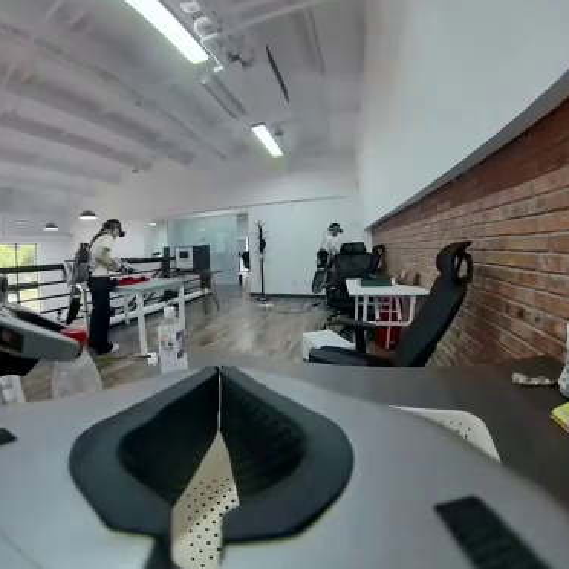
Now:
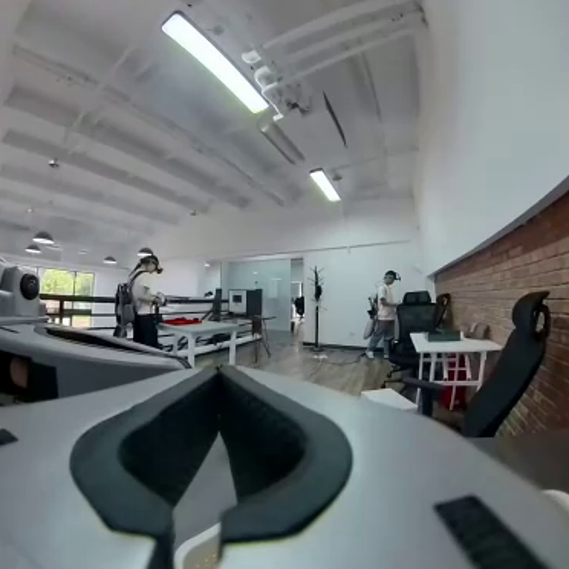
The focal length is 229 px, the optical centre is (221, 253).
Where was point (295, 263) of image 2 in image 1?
[241, 219]
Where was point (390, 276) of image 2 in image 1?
[334, 228]
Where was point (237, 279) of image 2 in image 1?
[184, 236]
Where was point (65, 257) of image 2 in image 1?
[3, 229]
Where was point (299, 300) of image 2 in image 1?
[245, 254]
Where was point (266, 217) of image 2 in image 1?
[211, 173]
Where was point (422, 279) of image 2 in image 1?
[360, 231]
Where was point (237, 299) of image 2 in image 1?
[184, 255]
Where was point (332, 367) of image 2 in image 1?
[277, 315]
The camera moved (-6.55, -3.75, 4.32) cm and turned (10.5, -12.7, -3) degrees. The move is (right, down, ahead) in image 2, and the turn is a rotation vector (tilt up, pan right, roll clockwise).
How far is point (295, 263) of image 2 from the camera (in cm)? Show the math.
Same point in image 1: (241, 219)
Lens distortion: small
Without the rotation = (241, 219) rotated by (-10.5, 12.7, 3) degrees = (294, 263)
Shift in x = 294 - 295 = -1 px, too small to triangulate
Depth ~ 528.5 cm
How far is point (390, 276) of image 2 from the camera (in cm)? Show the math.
Same point in image 1: (334, 228)
Lens distortion: too large to triangulate
Depth ~ 351.1 cm
